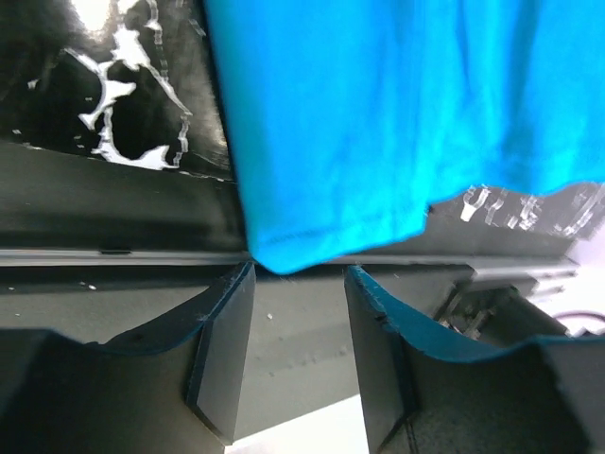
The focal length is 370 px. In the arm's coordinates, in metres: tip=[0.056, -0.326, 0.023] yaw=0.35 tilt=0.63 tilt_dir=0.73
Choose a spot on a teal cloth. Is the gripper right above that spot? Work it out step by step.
Teal cloth: pixel (371, 108)
Going straight down, the gripper lands at: (287, 265)
Gap right in the picture ≈ 0.033 m
Gap up in the picture ≈ 0.062 m
Picture right, in the arm's axes = (cos(yaw), sin(yaw)) = (cos(0.35), sin(0.35)) = (0.939, 0.343)
Picture up, in the arm's axes = (-sin(yaw), cos(yaw)) = (-0.343, 0.939)
Move = gap right × picture right + gap up × picture up = 0.033 × (0.939, 0.343) + 0.062 × (-0.343, 0.939) = (0.010, 0.070) m
Target = tip + move = (0.056, -0.326) + (0.010, 0.070) = (0.066, -0.256) m
Distance to move = √(0.010² + 0.070²) = 0.071 m
Lined up (within 0.02 m)? 0.071 ≥ 0.02, so no
